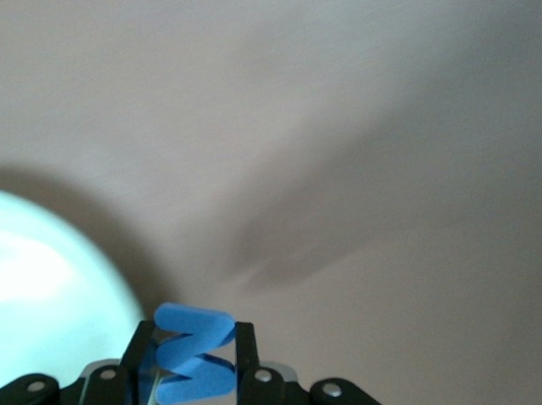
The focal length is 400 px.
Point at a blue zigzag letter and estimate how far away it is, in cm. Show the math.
Location: (203, 376)
Endpoints: (194, 307), (195, 398)
Span in pixels = sqrt((195 - 194)**2 + (398 - 307)**2) = 91 px
True span ~ 3.3 cm
Distance = focal length * true span / span in pixels = 400 * 3.3 / 91 = 14.5 cm
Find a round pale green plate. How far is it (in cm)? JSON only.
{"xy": [5, 294], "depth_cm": 22.3}
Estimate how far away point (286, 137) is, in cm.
19.9
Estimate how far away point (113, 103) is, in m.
0.201
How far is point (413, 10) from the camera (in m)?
0.183
